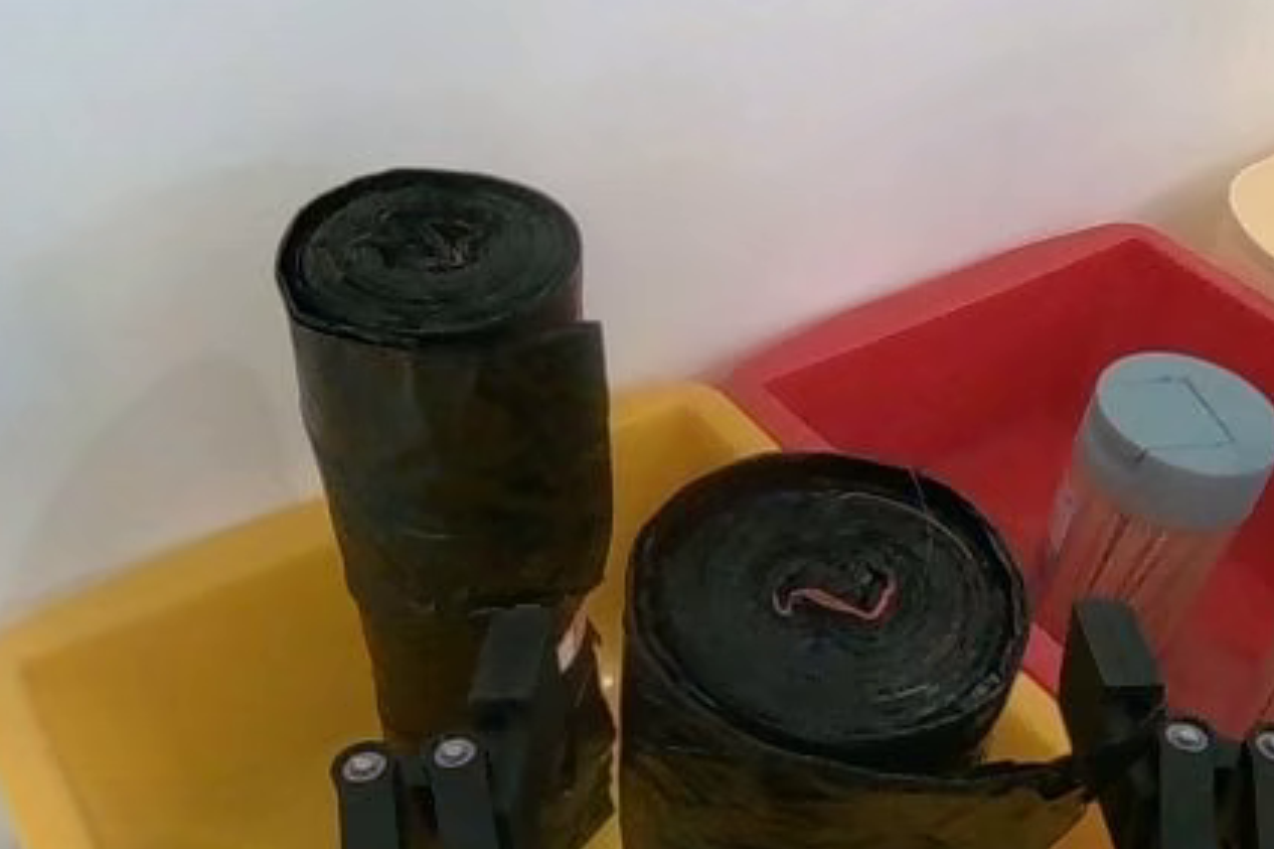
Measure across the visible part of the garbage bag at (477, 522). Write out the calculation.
True span ≈ 4.5 cm
Opposite edges: (340, 548), (610, 498)
Span in the image = sqrt((610 - 340)^2 + (548 - 498)^2) = 275 px
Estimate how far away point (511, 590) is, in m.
0.197
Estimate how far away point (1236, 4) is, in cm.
38.2
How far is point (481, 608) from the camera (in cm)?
19.8
